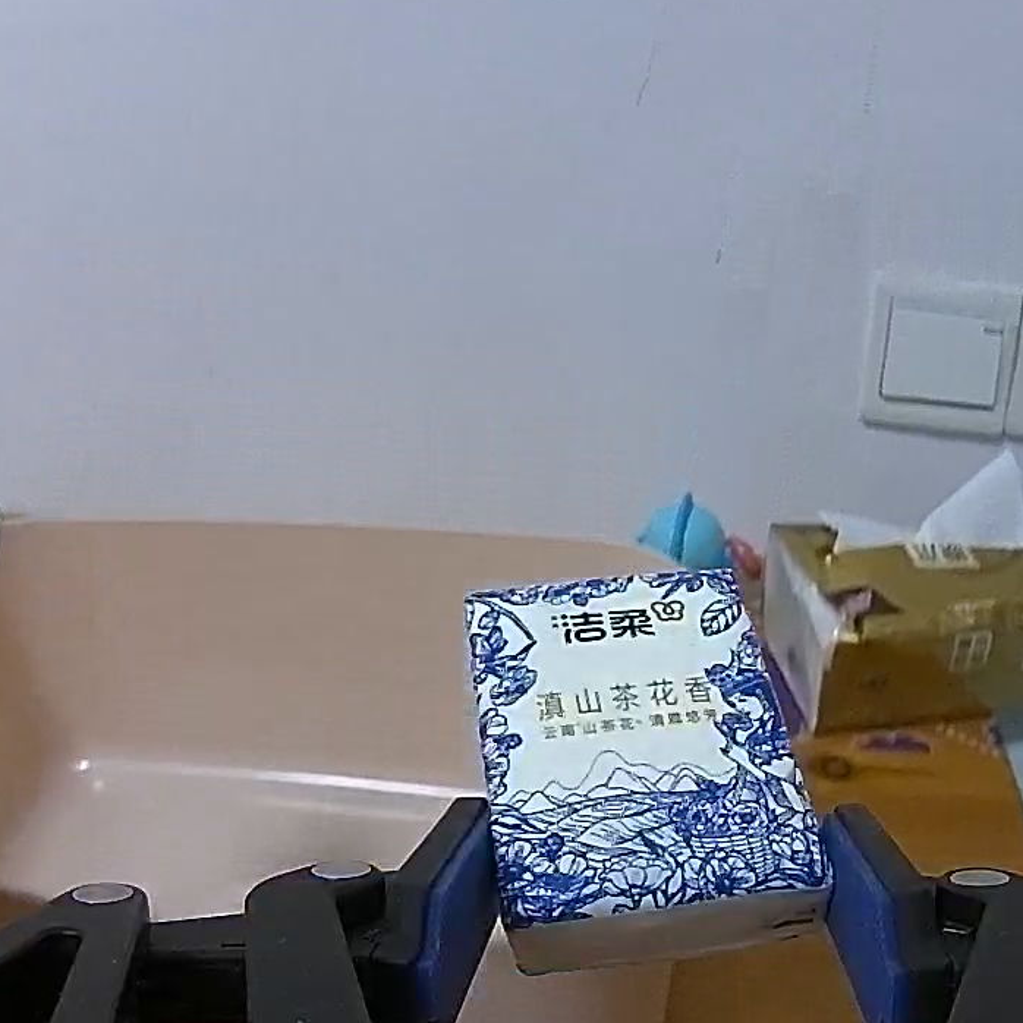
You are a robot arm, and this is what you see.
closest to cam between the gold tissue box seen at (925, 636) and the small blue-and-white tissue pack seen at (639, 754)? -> The small blue-and-white tissue pack
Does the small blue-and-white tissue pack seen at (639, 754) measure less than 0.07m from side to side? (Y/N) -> Y
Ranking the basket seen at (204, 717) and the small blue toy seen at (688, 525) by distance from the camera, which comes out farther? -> The small blue toy
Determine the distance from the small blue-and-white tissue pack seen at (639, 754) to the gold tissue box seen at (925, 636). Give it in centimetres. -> 35.2cm
